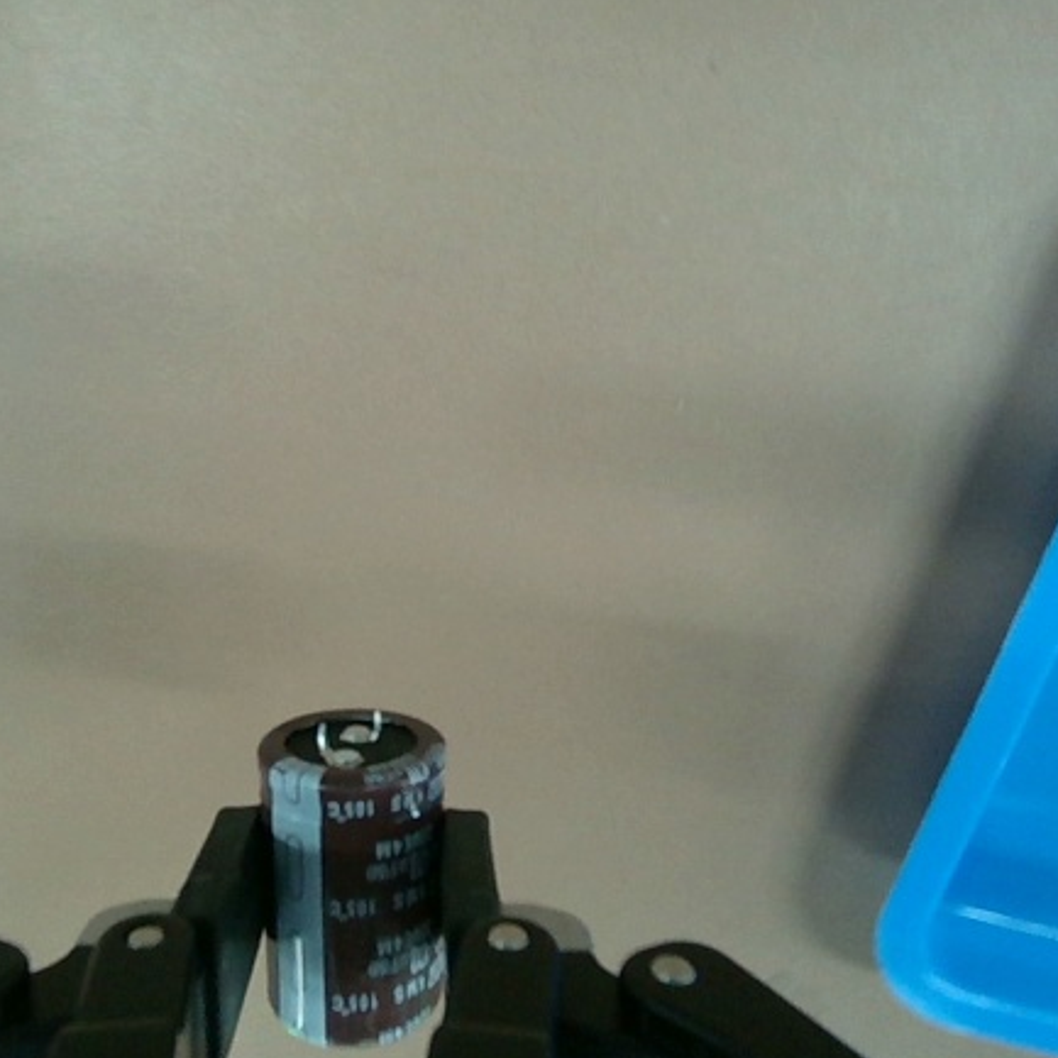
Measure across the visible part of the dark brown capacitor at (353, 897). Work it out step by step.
Real size ≈ 5.2 cm
Edge pixels: (353, 709), (353, 1044)
Apparent size = 1044 - 709 = 335 px
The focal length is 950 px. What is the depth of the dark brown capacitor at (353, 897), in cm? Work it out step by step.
Distance = focal length * real size / apparent size = 950 * 5.2 / 335 = 14.7 cm
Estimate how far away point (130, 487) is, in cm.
29.6
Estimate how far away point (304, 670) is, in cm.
30.9
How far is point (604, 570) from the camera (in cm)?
29.0
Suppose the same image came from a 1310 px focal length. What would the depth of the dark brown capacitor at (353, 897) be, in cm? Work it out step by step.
Distance = focal length * real size / apparent size = 1310 * 5.2 / 335 = 20.3 cm
